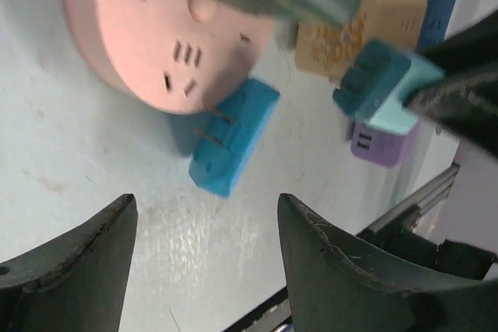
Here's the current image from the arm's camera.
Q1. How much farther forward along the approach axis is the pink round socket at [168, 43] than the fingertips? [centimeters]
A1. 5.7 cm

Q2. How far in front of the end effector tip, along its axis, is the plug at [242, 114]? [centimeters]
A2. 5.7 cm

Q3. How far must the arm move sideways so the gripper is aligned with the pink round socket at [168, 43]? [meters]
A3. 0.016 m left

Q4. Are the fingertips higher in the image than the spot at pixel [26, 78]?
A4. no

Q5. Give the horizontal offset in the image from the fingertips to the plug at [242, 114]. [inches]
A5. 0.7 in right

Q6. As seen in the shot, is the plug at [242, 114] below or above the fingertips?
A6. above

